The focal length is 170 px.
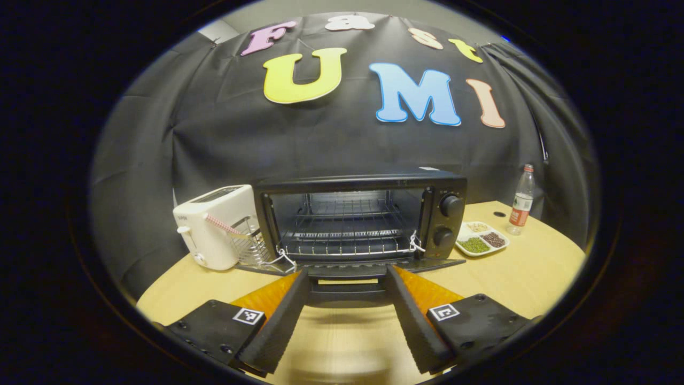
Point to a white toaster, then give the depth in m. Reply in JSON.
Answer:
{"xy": [214, 224], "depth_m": 0.265}

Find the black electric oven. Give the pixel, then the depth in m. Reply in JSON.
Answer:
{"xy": [449, 187], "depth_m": 0.235}

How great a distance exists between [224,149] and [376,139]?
1.917ft

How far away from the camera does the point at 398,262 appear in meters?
0.294

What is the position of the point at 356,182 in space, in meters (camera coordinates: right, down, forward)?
(0.020, -0.021, 0.241)

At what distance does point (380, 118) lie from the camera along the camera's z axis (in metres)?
0.531

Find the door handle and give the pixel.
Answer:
(347, 293)

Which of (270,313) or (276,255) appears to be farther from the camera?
(276,255)

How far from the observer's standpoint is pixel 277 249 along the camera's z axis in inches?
11.73

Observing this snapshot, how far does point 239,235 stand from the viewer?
11.58 inches

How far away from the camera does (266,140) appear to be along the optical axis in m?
0.546

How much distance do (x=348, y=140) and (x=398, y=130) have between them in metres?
0.186

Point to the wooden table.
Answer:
[523,272]

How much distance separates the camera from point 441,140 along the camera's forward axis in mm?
534

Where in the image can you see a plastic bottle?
(521, 200)

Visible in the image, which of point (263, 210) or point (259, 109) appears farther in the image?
point (259, 109)

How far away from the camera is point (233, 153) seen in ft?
1.799

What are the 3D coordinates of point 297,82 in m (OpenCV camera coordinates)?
(-0.166, -0.487, 0.497)

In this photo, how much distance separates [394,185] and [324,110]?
0.450 m

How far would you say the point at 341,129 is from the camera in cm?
54.5

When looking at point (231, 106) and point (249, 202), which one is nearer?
point (249, 202)

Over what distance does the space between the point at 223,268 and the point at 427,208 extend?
453mm
